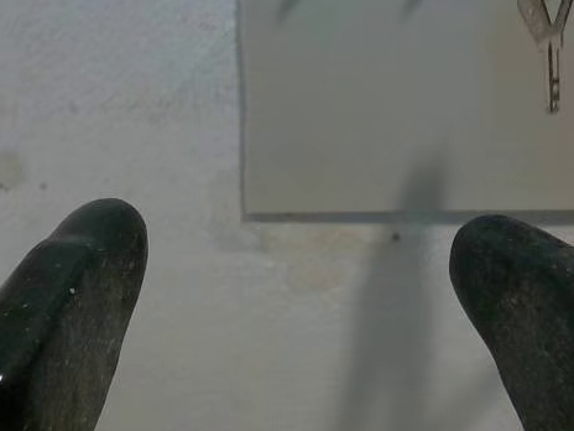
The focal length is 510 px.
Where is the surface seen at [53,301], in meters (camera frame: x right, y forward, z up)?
(-0.030, 0.065, -0.011)

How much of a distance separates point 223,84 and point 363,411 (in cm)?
23.8

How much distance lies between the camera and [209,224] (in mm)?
305

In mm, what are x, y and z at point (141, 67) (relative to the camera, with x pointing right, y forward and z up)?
(-80, 271, 81)

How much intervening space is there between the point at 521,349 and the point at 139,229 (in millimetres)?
68

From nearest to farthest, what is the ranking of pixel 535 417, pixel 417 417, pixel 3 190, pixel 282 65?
pixel 535 417 → pixel 282 65 → pixel 3 190 → pixel 417 417

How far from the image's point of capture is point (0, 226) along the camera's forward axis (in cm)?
30.6

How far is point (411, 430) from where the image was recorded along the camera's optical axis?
361 mm

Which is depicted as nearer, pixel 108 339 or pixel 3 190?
pixel 108 339

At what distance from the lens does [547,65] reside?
0.268 meters

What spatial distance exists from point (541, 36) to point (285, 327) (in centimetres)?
22.3

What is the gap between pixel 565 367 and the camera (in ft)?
0.233

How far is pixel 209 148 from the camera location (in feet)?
0.943

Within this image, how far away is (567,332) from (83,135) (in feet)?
0.892

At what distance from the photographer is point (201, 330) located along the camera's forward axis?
0.333m

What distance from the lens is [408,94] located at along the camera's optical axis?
0.900 ft

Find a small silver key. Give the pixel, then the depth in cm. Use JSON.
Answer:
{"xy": [548, 27], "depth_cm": 26.1}

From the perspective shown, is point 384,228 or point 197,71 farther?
point 384,228
